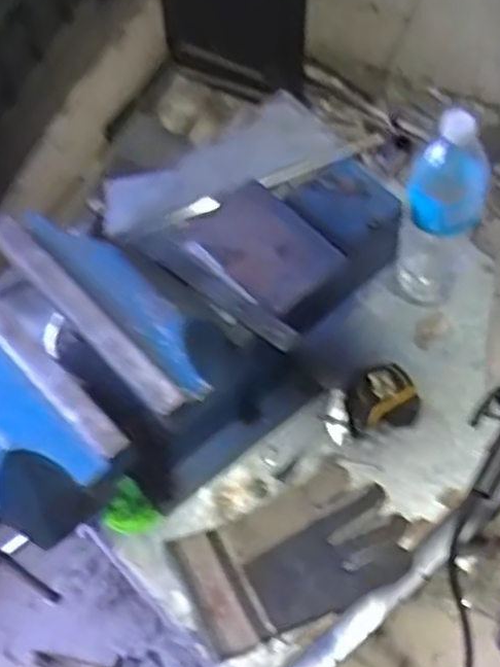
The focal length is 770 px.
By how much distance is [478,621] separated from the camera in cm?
126.5

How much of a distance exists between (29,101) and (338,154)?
0.824m

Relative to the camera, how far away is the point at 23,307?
3.242ft

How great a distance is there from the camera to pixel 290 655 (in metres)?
0.769

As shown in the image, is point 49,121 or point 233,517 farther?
point 49,121

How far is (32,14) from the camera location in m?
1.680

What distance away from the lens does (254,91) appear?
1992mm

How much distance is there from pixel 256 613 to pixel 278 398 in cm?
25.4

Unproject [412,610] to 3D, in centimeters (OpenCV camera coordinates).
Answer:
(28.0, 48.0, 126.8)

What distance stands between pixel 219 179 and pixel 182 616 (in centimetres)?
63.5

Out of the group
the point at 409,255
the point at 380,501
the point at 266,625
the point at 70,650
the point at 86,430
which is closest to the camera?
the point at 86,430

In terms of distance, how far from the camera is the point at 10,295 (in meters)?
0.987

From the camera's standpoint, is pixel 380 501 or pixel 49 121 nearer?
pixel 380 501

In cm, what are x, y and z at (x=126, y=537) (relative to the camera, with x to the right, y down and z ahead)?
(-13.6, 22.6, 83.9)

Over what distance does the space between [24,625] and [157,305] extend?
86.4 cm

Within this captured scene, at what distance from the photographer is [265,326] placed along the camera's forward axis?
2.498ft

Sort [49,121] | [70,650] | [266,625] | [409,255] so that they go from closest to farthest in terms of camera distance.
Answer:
[266,625] < [409,255] < [70,650] < [49,121]

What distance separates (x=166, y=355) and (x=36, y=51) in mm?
1238

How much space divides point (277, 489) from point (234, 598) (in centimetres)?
13.9

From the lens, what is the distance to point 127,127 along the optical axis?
6.508 feet

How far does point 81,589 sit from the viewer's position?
133.1 cm

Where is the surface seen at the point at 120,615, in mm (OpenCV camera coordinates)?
(-225, 488, 1304)

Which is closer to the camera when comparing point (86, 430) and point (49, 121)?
point (86, 430)
